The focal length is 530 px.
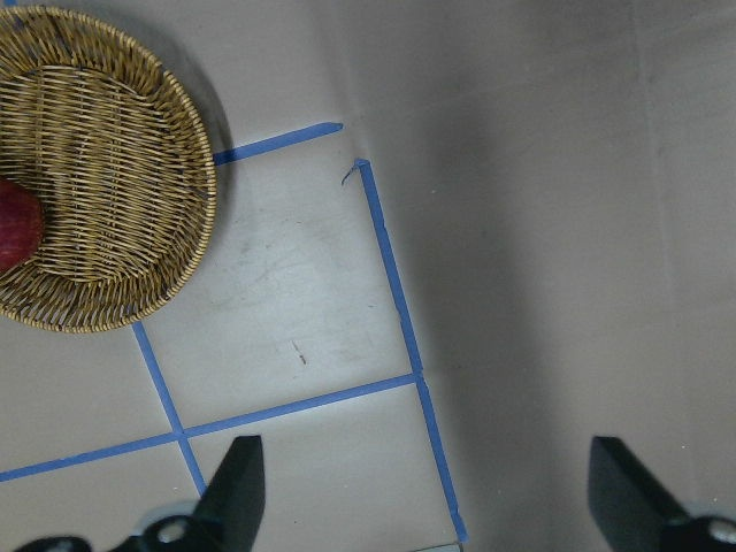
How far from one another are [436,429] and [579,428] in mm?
136

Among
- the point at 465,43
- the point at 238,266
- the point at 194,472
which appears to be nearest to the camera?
the point at 465,43

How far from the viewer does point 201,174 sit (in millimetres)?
423

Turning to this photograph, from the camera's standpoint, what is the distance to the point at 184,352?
1.585 feet

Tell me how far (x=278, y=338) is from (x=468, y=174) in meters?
0.221

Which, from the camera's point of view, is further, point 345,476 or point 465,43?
point 345,476

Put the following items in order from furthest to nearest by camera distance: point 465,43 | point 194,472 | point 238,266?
point 194,472 > point 238,266 > point 465,43

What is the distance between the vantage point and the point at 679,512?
0.366ft

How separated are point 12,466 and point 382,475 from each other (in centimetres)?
35.7

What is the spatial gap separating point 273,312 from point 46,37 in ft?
0.902

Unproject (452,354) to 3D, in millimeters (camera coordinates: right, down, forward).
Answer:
(72, 73, 486)

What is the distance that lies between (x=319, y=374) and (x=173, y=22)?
0.318m

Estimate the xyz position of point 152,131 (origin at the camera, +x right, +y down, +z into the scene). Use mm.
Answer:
(-180, -116, 432)

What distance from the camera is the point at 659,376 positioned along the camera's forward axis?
494 millimetres

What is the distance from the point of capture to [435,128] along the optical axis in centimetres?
43.8

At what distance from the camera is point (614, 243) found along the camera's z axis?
46.3 centimetres

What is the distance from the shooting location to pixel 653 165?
44.7 centimetres

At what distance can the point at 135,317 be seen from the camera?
441 mm

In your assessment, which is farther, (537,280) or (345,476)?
(345,476)

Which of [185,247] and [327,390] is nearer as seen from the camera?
[185,247]

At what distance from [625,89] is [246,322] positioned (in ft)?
1.232

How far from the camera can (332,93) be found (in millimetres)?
431

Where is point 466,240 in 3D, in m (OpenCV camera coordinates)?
(0.081, -0.029, 0.461)
